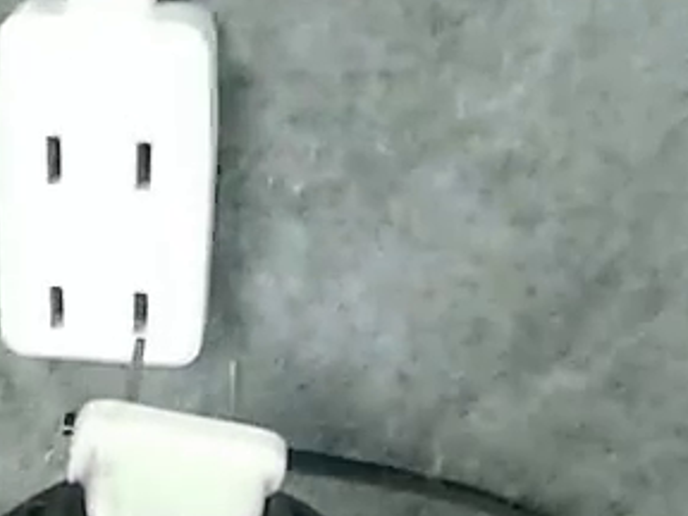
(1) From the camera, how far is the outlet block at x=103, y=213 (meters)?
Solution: 0.146 m
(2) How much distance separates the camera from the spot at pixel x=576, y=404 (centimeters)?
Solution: 18.7 cm
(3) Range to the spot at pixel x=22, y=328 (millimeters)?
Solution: 152 mm
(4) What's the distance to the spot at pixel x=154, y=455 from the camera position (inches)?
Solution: 4.8 in
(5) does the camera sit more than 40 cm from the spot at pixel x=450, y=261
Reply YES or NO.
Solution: NO
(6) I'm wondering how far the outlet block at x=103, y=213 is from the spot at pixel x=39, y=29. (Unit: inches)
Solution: 1.0 in
